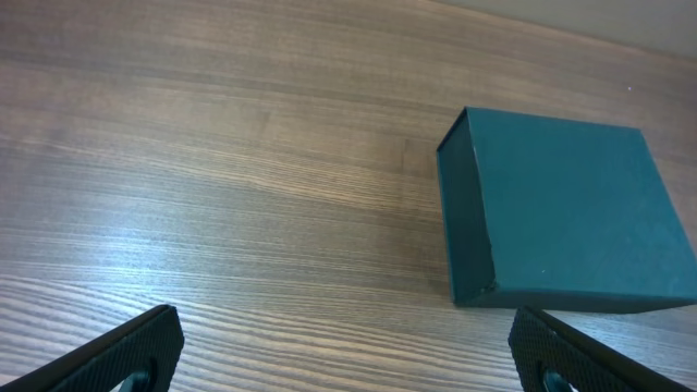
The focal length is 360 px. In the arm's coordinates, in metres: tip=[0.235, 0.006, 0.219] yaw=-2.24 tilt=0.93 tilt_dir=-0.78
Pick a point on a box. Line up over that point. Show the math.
Box: at (567, 241)
Spot straight below the gripper: (306, 356)
Offset right in the image ≈ 0.213 m
Offset up in the image ≈ 0.090 m
Image right, in the arm's axes = (cos(yaw), sin(yaw)) = (cos(-2.24), sin(-2.24)) = (-0.620, -0.784)
Image up, in the arm's axes = (-sin(yaw), cos(yaw)) = (0.784, -0.620)
Move = offset right × image right + offset up × image up = 0.213 × (-0.620, -0.784) + 0.090 × (0.784, -0.620) = (-0.061, -0.223) m
Goal = tip + move = (0.235, 0.006) + (-0.061, -0.223) = (0.174, -0.217) m
Length of the move = √((-0.061)² + (-0.223)²) = 0.231 m
Lined up before moving (within 0.02 m)? 0.231 ≥ 0.02, so no
